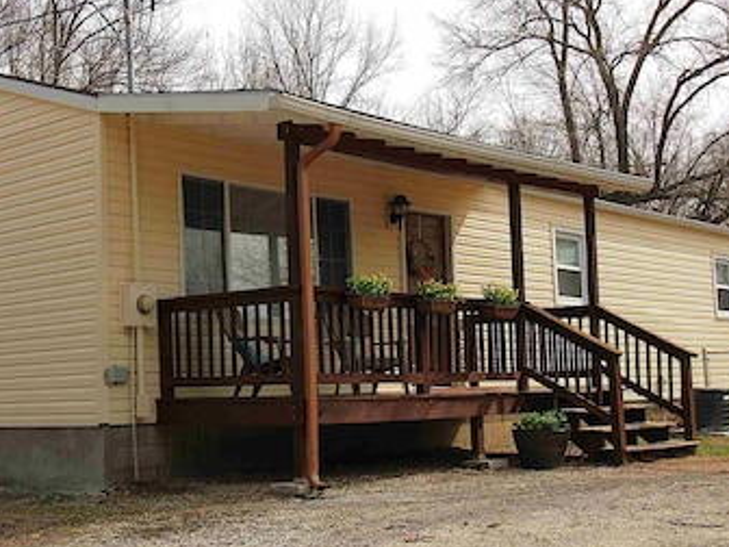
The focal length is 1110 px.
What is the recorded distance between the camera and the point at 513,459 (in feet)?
36.3

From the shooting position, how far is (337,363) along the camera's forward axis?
411 inches

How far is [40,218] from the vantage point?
10.2 m

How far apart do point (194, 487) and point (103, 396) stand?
3.66 ft

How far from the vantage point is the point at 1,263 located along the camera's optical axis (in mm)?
10574

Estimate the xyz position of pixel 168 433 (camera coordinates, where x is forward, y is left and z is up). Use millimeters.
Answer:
(9868, 1763, -1432)

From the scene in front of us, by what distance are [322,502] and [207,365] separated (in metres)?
2.05

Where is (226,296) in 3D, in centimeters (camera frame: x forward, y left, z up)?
(921, 115, -19)

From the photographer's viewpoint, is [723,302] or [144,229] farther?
[723,302]

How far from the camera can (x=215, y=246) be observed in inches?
418

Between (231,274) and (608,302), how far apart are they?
6957 millimetres

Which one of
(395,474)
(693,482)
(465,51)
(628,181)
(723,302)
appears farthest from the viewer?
(465,51)

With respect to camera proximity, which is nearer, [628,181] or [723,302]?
[628,181]

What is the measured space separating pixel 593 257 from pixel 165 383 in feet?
17.2

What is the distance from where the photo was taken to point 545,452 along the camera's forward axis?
10.3 metres

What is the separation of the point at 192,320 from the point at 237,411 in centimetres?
103

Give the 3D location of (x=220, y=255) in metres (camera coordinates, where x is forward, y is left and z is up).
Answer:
(10.65, 1.39, 0.18)

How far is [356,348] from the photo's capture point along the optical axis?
9899mm

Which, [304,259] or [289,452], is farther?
[289,452]

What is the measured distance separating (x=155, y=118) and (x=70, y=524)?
3.73m

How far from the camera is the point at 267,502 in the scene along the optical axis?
856cm

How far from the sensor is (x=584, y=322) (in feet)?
47.2

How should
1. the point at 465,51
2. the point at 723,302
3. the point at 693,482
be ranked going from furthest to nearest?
1. the point at 465,51
2. the point at 723,302
3. the point at 693,482
